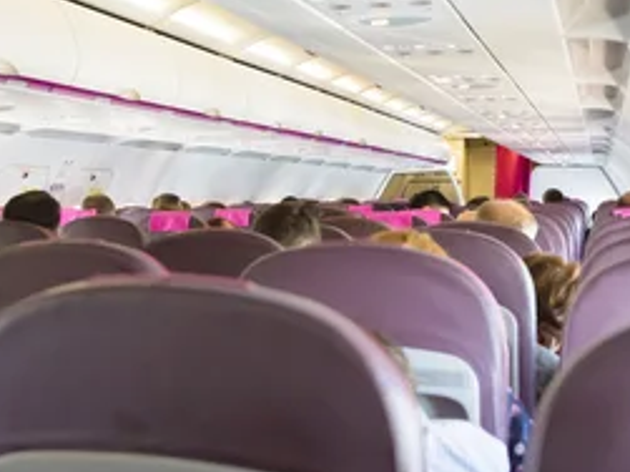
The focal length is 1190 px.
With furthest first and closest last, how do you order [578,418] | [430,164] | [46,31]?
[430,164], [46,31], [578,418]

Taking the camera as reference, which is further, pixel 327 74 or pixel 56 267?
pixel 327 74

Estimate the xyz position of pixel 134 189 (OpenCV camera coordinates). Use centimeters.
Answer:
(-251, -64, 1643)

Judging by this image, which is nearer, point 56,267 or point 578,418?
point 578,418

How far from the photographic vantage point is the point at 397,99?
59.7 feet

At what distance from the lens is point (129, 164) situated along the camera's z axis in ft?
50.5

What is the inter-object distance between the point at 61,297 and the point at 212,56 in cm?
1103

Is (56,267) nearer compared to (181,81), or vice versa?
(56,267)

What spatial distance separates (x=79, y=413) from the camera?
5.78 feet

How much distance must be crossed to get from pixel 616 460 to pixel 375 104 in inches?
721

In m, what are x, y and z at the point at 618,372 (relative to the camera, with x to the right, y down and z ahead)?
(0.38, 0.17, 1.58)

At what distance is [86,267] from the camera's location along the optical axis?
12.7 feet

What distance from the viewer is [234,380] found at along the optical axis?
1678mm

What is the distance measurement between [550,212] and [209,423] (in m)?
10.7

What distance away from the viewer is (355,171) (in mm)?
28706

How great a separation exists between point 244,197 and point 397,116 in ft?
10.4

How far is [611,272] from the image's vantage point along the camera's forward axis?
325 cm

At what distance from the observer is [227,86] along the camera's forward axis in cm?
1281

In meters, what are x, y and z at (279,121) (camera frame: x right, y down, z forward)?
(-0.46, -1.48, 15.43)

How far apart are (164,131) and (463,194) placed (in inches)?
924

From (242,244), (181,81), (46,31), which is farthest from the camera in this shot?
(181,81)

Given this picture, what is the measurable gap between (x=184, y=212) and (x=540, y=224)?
10.4 feet

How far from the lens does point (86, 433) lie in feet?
5.77
